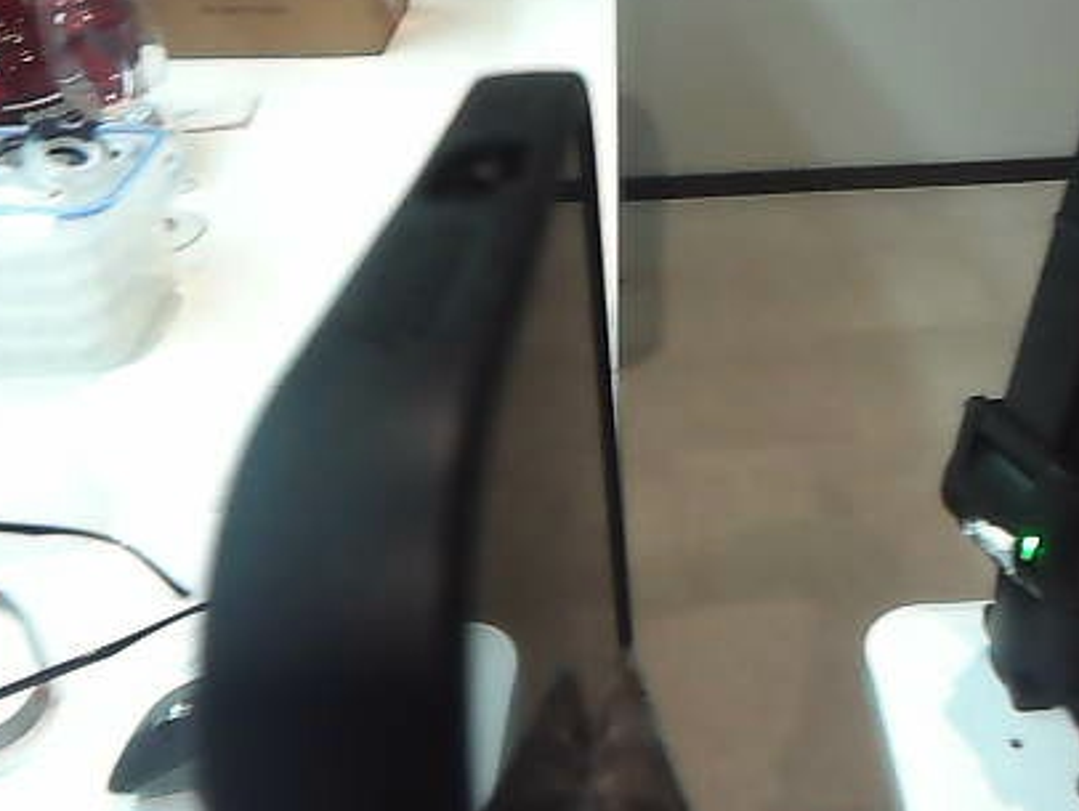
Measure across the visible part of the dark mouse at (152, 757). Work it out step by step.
Physical size ≈ 3.7 cm
Edge pixels: (150, 796), (156, 704)
Size in the image = √((156 - 150)² + (796 - 704)²) = 92 px
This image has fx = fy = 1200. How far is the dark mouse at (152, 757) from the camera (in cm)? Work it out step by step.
Distance = focal length × physical size / size in the image = 1200 × 3.7 / 92 = 48.3 cm
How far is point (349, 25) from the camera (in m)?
1.242
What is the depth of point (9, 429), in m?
0.733
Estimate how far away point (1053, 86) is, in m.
2.471
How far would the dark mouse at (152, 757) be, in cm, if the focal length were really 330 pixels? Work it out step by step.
Distance = focal length × physical size / size in the image = 330 × 3.7 / 92 = 13.3 cm
